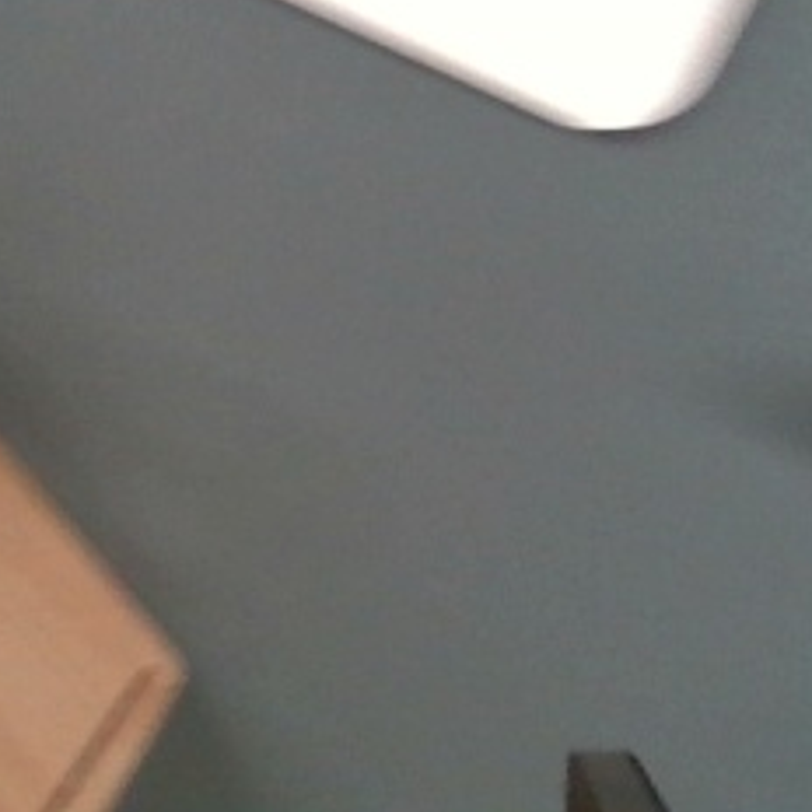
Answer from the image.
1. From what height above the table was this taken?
It's 54.4 cm up.
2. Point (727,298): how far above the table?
Its height is 0.0 cm.
